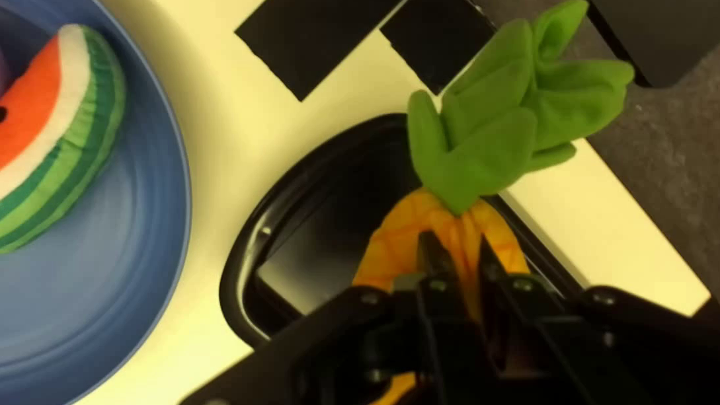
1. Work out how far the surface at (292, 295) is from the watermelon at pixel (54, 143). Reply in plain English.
It's about 14.4 cm.
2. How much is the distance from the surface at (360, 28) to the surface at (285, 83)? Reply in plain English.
It's about 5.1 cm.
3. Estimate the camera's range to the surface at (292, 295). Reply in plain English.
The depth is 28.4 cm.
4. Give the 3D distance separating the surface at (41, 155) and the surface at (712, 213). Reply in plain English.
Around 150.0 cm.
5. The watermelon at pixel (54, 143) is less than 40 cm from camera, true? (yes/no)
Yes
